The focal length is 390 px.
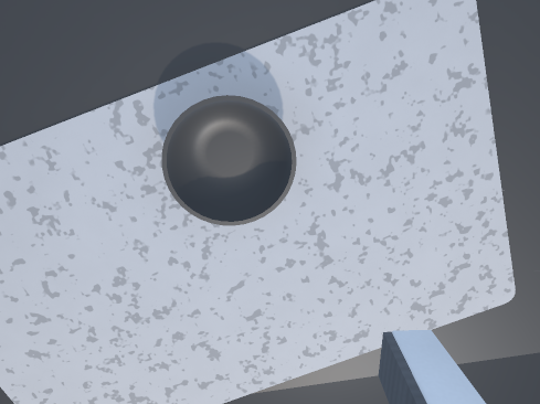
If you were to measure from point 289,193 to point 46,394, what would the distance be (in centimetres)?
27.2

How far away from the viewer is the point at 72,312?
0.311 m

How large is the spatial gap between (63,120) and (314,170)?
17.4 centimetres

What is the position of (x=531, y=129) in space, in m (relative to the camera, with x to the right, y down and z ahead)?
(0.196, -0.054, 0.296)

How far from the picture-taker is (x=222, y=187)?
28.1 cm

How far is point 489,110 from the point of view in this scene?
286mm

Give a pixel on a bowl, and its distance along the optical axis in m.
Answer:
[229, 160], 0.276 m

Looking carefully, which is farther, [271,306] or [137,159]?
[271,306]

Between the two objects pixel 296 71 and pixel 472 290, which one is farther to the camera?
pixel 472 290

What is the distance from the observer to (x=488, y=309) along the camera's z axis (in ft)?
1.156

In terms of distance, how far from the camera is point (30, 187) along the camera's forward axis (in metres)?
0.273

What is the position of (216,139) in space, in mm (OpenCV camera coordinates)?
(-36, -43, 270)

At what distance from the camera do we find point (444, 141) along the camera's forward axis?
291 mm

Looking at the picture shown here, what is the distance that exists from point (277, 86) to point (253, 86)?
1.6cm

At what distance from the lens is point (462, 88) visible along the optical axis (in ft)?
0.914

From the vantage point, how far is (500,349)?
1.216ft

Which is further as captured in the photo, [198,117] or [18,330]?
[18,330]

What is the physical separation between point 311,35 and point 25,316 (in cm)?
29.9
